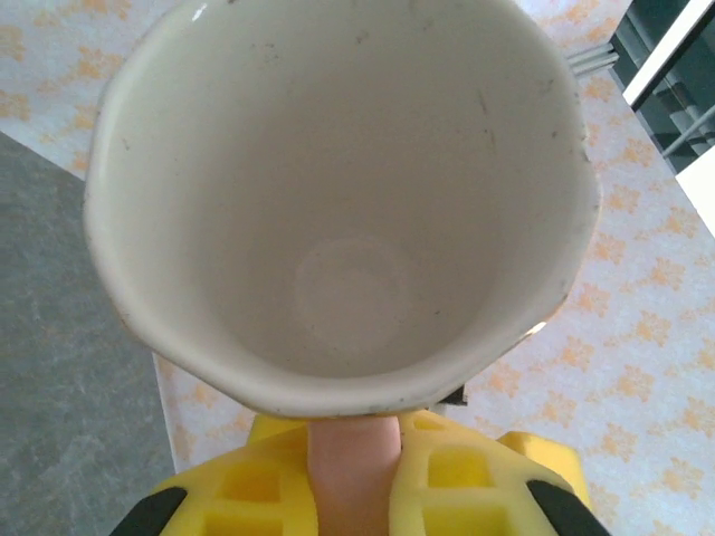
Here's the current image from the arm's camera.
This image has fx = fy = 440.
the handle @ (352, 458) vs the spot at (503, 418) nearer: the handle @ (352, 458)
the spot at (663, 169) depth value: 29.7 inches
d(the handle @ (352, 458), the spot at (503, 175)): 2.5 inches
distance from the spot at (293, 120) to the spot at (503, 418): 27.8 inches
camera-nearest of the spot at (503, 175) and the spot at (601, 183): the spot at (503, 175)
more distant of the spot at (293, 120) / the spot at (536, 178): the spot at (293, 120)
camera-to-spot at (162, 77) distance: 3.2 inches
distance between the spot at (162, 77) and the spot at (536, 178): 2.8 inches
